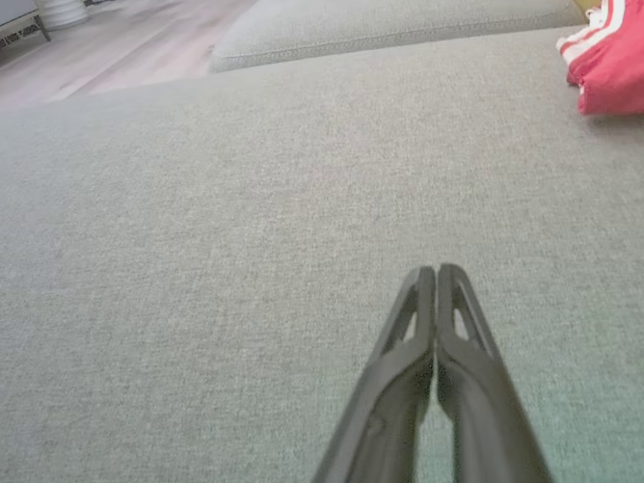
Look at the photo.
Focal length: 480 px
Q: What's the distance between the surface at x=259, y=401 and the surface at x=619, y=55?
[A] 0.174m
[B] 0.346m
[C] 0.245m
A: [C] 0.245m
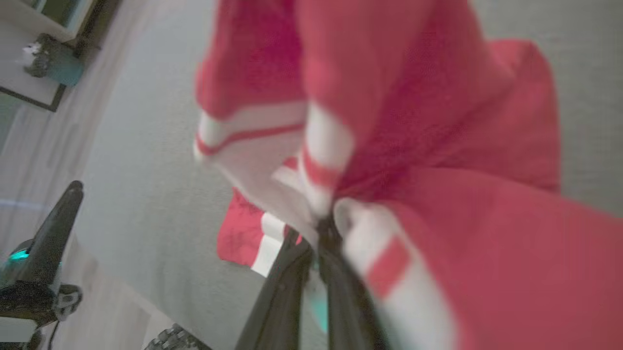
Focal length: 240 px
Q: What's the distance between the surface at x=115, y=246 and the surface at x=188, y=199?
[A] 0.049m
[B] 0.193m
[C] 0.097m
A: [B] 0.193m
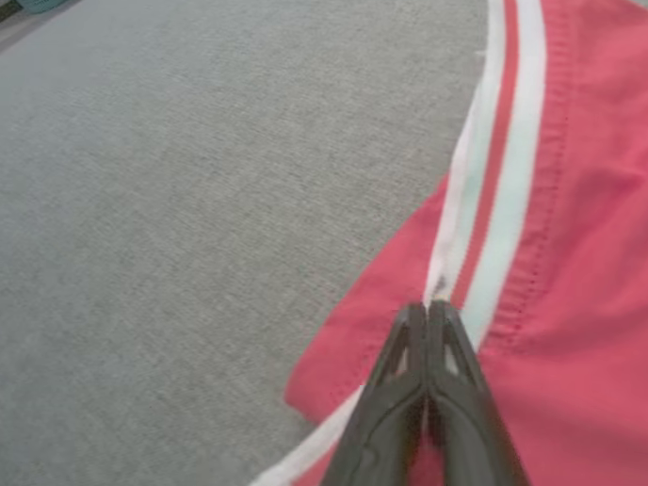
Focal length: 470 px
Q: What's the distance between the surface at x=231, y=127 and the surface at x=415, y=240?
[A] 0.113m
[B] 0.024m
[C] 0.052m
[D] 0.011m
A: [A] 0.113m
